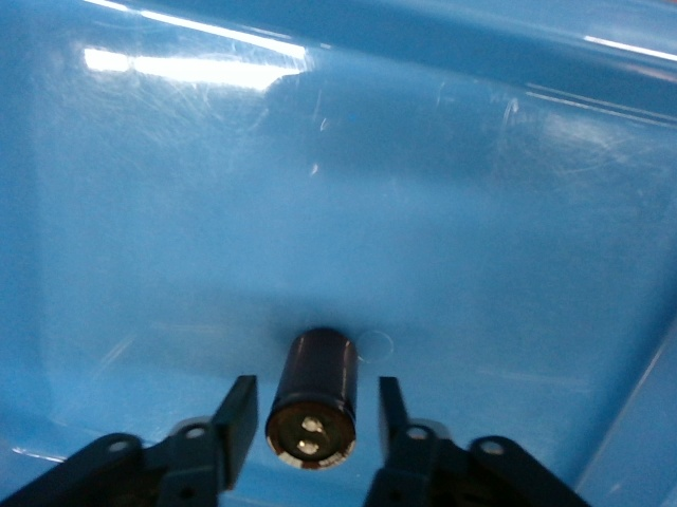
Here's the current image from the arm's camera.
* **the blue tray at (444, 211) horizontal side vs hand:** right
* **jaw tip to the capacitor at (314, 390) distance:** 3.7 centimetres
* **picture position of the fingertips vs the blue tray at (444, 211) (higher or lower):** lower
